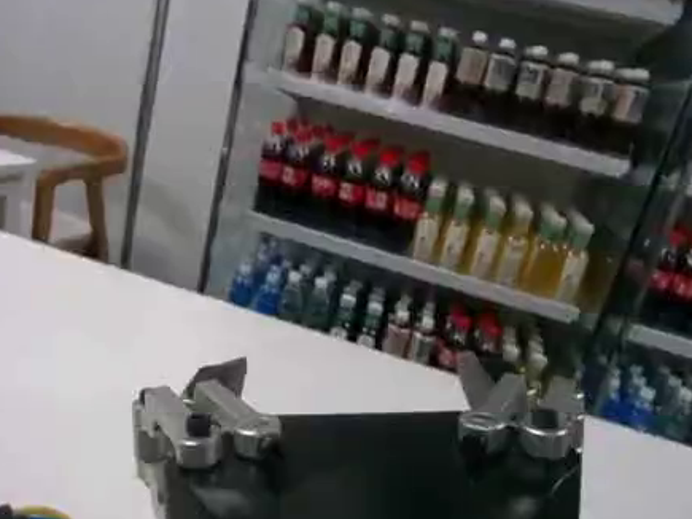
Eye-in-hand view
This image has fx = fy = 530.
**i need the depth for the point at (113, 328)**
52.4 centimeters

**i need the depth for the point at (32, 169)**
109.1 centimeters

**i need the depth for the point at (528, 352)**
135.6 centimeters

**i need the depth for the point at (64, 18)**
199.1 centimeters

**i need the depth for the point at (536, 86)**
120.9 centimeters

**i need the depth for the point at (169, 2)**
189.5 centimeters

